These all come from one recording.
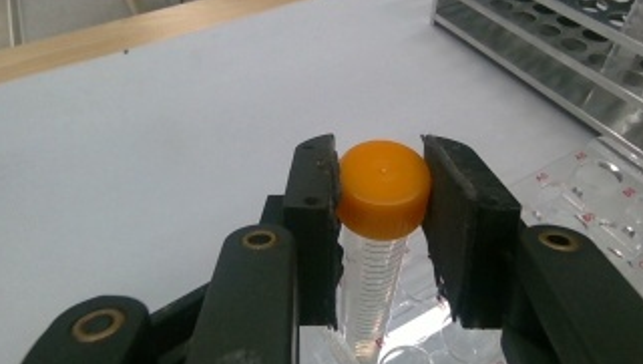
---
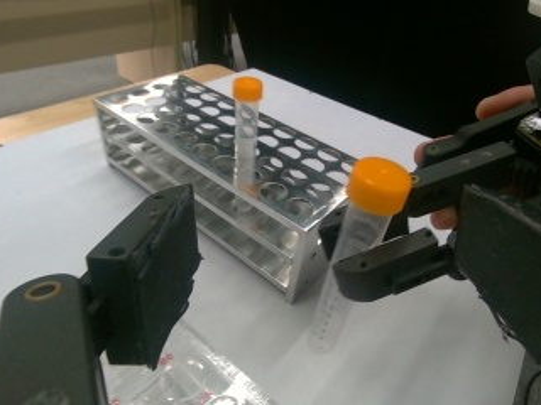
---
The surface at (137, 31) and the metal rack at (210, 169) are 1.609 m apart.
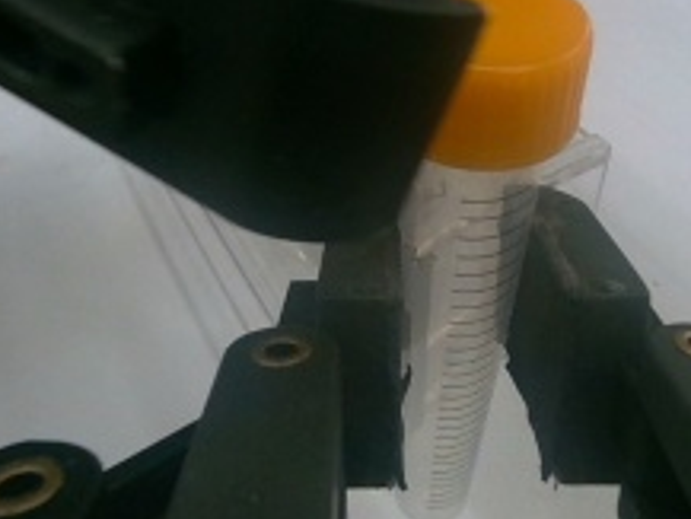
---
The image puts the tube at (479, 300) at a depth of 0.087 m.
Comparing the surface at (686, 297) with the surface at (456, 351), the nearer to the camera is the surface at (456, 351).
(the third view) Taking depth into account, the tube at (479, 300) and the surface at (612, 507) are 0.121 m apart.
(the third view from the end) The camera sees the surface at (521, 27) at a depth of 0.313 m.
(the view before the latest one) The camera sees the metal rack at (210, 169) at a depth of 0.267 m.
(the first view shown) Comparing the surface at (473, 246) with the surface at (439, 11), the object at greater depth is the surface at (439, 11).
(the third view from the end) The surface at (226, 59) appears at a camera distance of 0.371 m.
